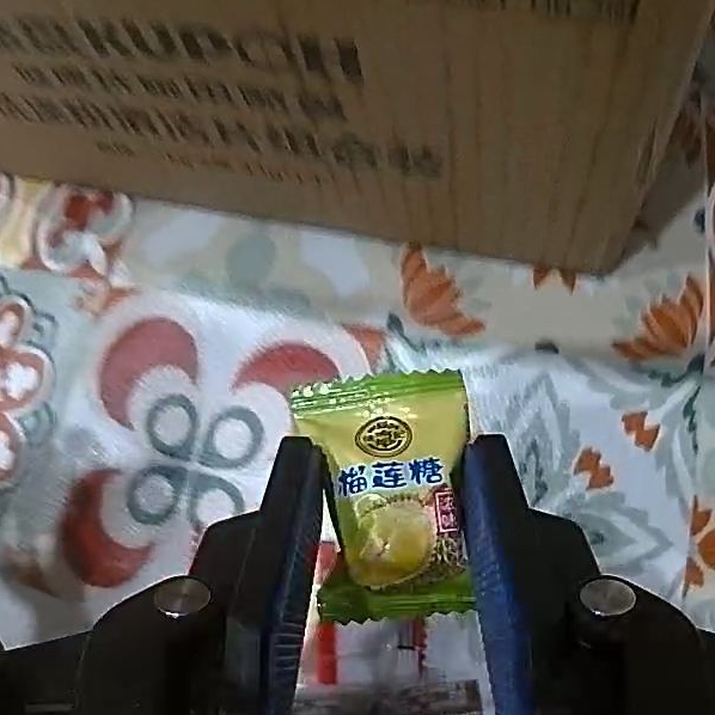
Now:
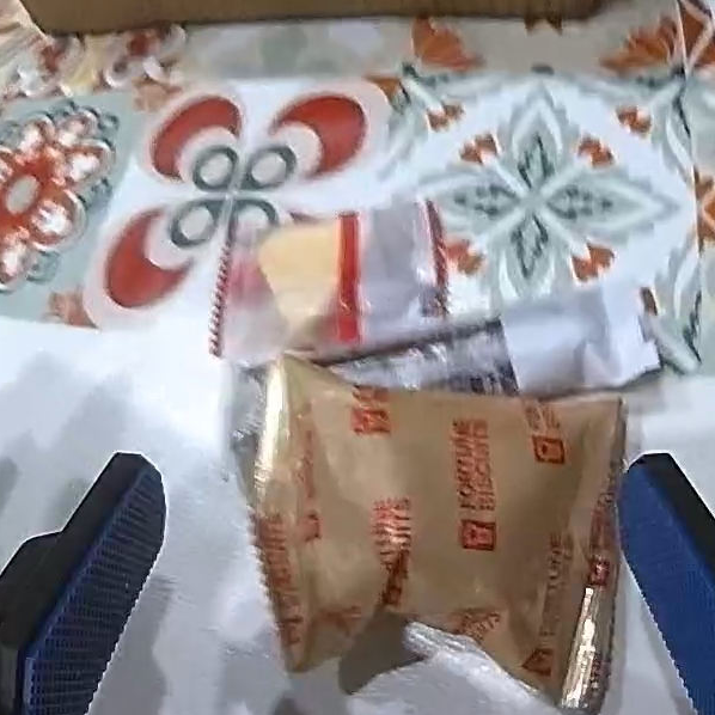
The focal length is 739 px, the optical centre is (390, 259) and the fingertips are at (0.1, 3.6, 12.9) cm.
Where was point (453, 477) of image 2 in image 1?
out of view
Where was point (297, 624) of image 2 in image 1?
out of view
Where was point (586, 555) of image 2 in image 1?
out of view
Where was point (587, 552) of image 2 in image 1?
out of view
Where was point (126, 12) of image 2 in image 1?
[60, 173]
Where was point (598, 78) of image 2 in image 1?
[609, 367]
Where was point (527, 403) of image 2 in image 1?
out of view
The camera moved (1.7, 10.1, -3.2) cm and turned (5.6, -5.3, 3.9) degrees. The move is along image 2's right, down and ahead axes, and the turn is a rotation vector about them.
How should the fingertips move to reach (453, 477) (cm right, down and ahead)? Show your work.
Same point in image 1: out of view, so can't triangulate
Estimated depth: about 13.3 cm
Right of the camera: about 1.2 cm
Down from the camera: about 4.1 cm
From the fingertips = (right, down, depth) - fingertips = (1.2, 4.1, 13.3) - (0.1, 3.6, 12.9) = (1.1, 0.5, 0.4) cm
If I closed now, would that point be between the fingertips? yes
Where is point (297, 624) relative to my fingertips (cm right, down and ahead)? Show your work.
Same point in image 1: out of view, so can't triangulate
Estimated depth: about 13.3 cm
Right of the camera: about -1.9 cm
Down from the camera: about 7.2 cm
From the fingertips = (right, down, depth) - fingertips = (-1.9, 7.2, 13.3) - (0.1, 3.6, 12.9) = (-2.0, 3.6, 0.4) cm
If I closed now, would that point be between the fingertips? no
